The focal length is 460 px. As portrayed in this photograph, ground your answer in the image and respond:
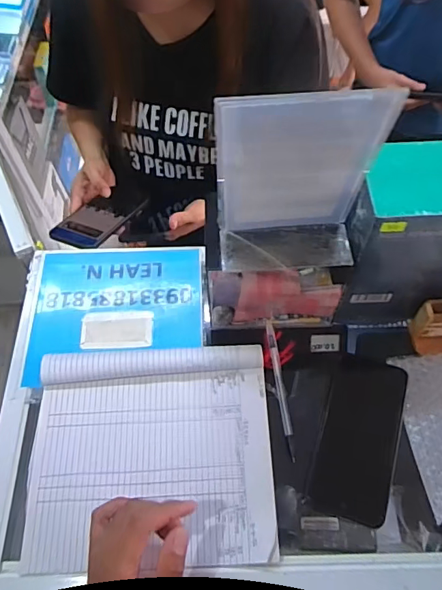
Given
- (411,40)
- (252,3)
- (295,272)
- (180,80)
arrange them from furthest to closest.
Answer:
(411,40) → (180,80) → (252,3) → (295,272)

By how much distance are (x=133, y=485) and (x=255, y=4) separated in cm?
60.1

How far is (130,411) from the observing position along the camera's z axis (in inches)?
19.97

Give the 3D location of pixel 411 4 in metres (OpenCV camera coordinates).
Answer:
(0.390, -0.593, 0.942)

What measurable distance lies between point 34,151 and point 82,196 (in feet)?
2.264

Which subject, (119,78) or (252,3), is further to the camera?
(119,78)

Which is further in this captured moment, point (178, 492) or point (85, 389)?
point (85, 389)

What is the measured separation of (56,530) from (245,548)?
0.185 m

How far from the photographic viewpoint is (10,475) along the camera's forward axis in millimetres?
471

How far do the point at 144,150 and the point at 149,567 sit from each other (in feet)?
1.947

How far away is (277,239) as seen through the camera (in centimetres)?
46.2

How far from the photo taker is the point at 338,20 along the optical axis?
1069 mm

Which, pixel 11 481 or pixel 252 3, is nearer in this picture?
pixel 11 481

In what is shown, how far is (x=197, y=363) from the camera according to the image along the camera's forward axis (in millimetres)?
510

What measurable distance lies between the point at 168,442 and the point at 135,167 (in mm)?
479

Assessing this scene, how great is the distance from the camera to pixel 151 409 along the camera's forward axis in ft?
1.667

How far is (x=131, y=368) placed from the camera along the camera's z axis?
0.519m

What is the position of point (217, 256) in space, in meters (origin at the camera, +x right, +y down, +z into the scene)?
(-0.003, -0.038, 0.454)

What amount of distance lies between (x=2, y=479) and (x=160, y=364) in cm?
19.5

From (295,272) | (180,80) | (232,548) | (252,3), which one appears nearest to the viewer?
(232,548)

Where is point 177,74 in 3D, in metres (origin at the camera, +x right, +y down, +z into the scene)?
(-0.064, -0.320, 0.668)

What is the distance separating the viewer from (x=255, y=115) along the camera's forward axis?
12.61 inches

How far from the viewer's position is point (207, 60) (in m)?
0.653
